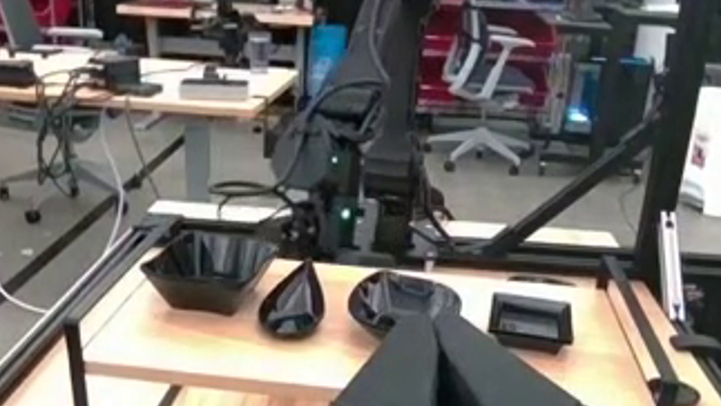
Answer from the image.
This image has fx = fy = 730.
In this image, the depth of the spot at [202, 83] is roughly 2.27 m.
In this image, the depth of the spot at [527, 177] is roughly 4.11 m.
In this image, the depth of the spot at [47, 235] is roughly 3.09 m.
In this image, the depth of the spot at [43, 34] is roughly 3.13 m.
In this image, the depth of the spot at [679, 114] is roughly 0.93 m.
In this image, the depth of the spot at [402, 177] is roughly 0.97 m.
